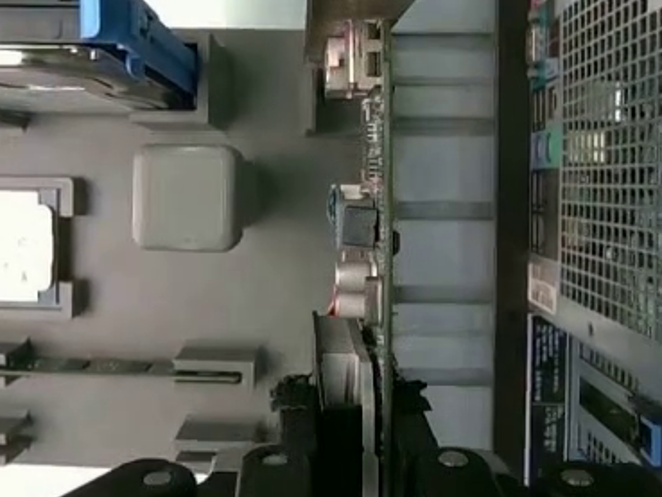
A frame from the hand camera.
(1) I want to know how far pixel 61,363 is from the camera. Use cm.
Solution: I'd estimate 32 cm.
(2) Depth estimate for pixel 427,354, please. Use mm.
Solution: That's 339 mm.
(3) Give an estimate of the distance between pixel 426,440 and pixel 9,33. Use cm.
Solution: I'd say 14 cm.
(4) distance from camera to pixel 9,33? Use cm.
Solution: It's roughly 18 cm from the lens.
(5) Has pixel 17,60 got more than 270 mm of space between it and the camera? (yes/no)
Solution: no
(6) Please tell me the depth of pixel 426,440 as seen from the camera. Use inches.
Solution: Approximately 5 in.
